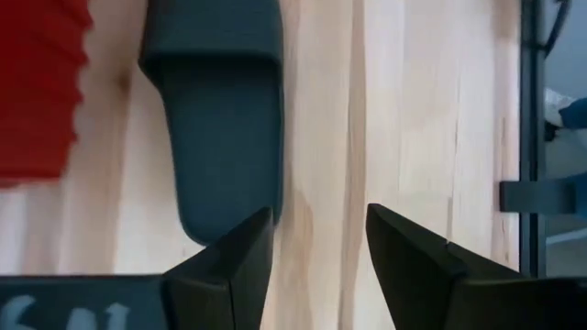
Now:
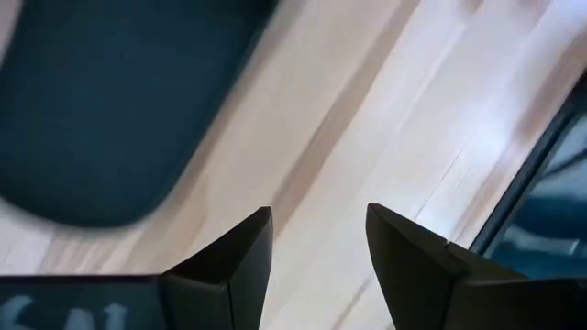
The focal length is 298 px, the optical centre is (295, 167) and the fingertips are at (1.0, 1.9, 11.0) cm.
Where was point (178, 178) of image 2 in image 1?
[282, 192]
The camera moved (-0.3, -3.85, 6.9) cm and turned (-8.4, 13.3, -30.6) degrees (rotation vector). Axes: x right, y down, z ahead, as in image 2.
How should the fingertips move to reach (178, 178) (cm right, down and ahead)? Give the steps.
Same point in image 1: (282, 192)
Lens distortion: small
With the camera's turn undone = (282, 192) rotated by (8.4, -13.3, 30.6) degrees = (214, 121)
Shift in y = 121 − 178 = -57 px
Pixels from centre = 121 − 167 = -46 px
Depth = (focal length × move down − pixels from centre × move ahead) ÷ shift = (298 × (-3.85) − (-46) × 6.9) ÷ (-57) = (-1147.3 − (-317.4)) ÷ (-57) = -829.9 ÷ (-57) = 14.6 cm
Right of the camera = (x − centre x) × depth ÷ focal length = (178 − 295) × 14.6 ÷ 298 = -5.7 cm
Down from the camera = (y − centre y) × depth ÷ focal length = (178 − 167) × 14.6 ÷ 298 = 0.5 cm
Offset = (right, down, depth) − fingertips = (-5.7, 0.5, 14.6) − (1.0, 1.9, 11.0) = (-6.7, -1.4, 3.6) cm
Between the fingers? no
